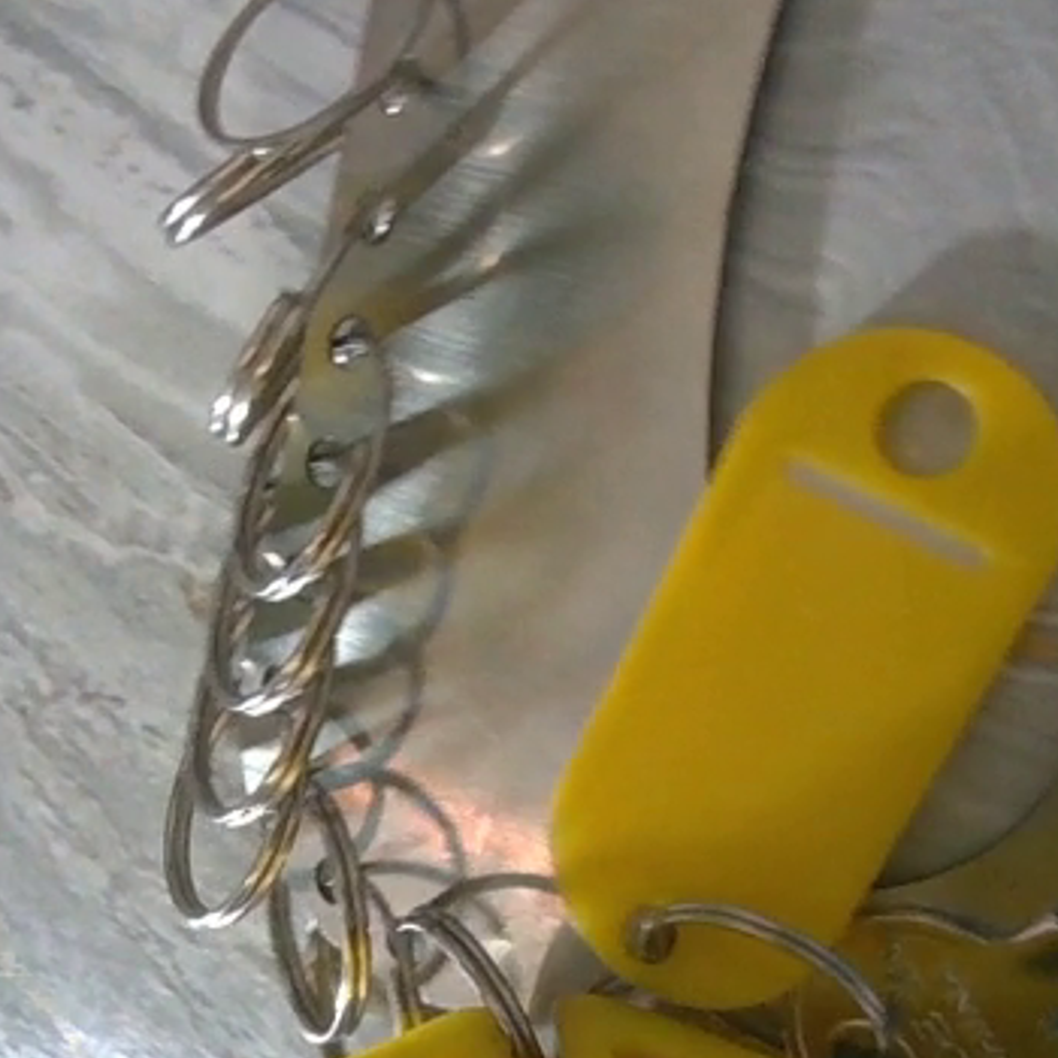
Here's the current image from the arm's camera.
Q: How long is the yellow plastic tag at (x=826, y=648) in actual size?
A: About 1.9 in.
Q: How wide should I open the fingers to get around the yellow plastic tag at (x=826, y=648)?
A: About 0.9 in.
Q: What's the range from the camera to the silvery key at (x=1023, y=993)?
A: About 3.0 in.
